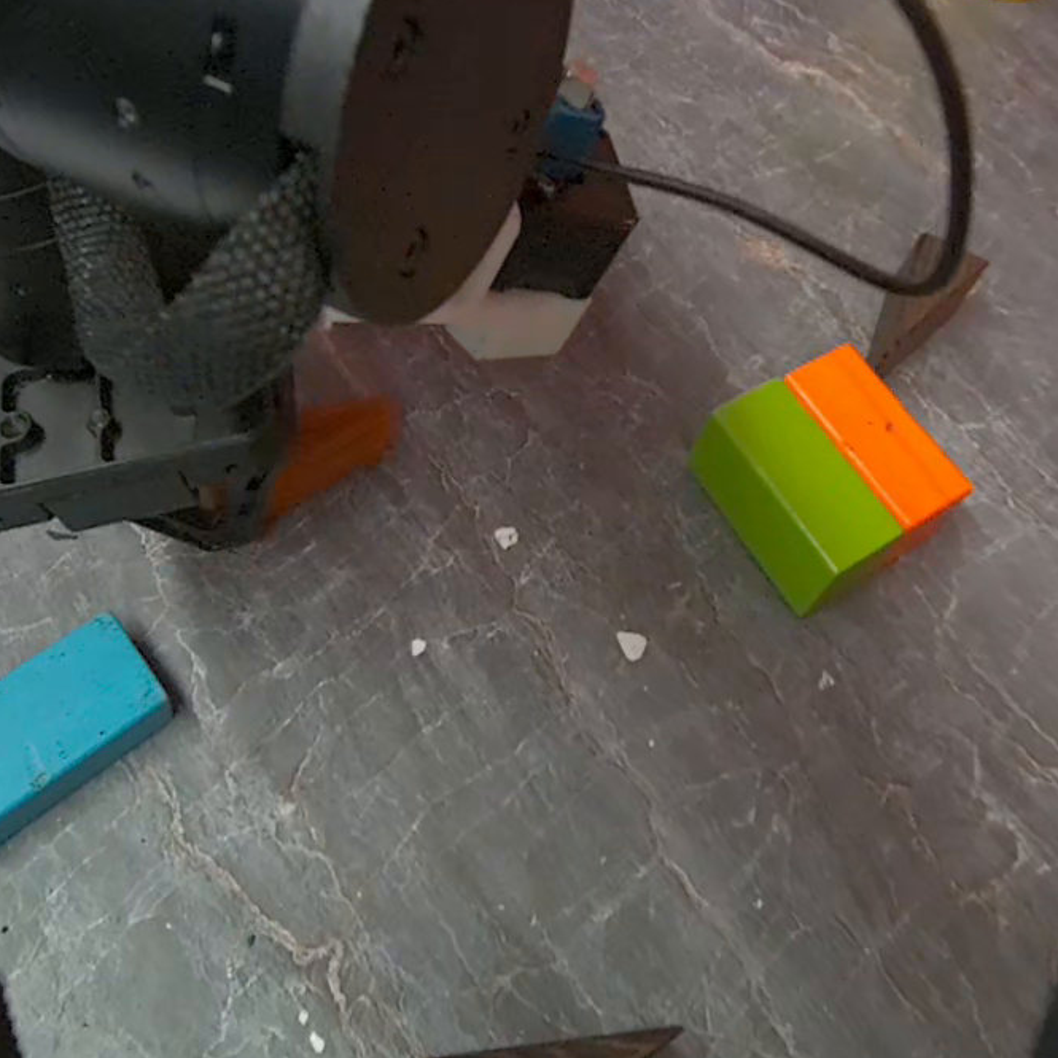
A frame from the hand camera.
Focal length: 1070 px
the green block near (810, 521) width across:
39mm
length of the green block near (810, 521):
61mm
camera range to the green block near (810, 521):
315mm
camera depth of the orange block near (896, 455):
333mm
